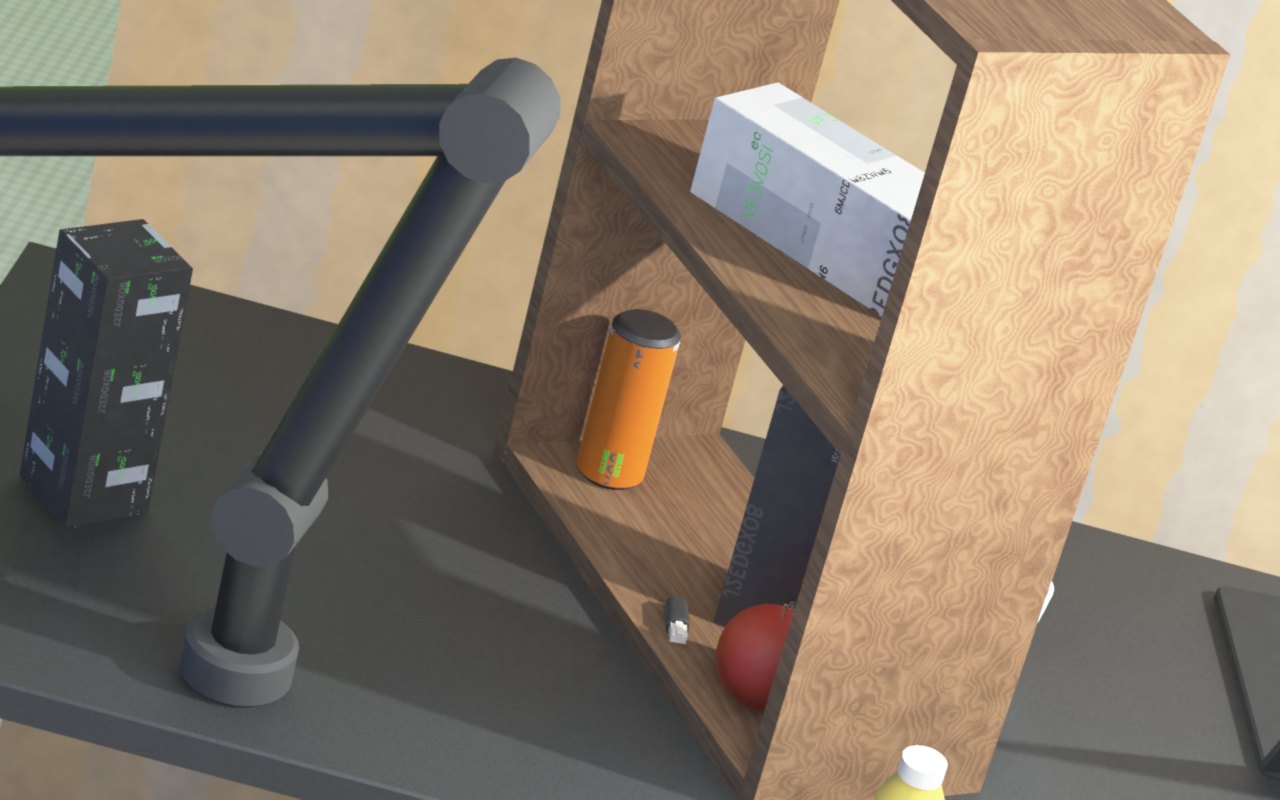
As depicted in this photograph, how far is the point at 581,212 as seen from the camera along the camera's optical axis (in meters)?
2.63

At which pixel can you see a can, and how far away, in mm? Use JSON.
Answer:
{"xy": [628, 399], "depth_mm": 2653}

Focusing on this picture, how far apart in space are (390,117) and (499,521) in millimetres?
557

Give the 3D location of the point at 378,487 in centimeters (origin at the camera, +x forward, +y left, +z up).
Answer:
(265.9, 19.6, -6.6)

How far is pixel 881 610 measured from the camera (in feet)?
7.71

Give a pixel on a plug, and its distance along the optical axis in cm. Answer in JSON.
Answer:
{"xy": [676, 619], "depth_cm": 253.7}

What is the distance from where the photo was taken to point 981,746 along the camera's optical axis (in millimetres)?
2467

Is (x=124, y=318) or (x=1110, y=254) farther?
(x=124, y=318)

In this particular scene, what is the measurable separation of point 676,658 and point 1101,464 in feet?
2.37

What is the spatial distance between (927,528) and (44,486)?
0.65m

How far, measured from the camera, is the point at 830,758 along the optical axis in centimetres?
240.8

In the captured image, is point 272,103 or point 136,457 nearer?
point 272,103

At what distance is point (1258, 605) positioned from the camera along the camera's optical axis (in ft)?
9.11

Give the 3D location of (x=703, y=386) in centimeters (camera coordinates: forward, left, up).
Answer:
(277.3, -5.0, 1.1)

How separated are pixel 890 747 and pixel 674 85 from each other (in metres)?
0.52

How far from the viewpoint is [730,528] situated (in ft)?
8.82

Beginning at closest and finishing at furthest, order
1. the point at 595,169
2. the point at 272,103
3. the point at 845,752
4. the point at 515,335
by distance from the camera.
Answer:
the point at 272,103
the point at 845,752
the point at 595,169
the point at 515,335

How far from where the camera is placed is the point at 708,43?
2591 millimetres

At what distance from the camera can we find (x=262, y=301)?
315.8 cm
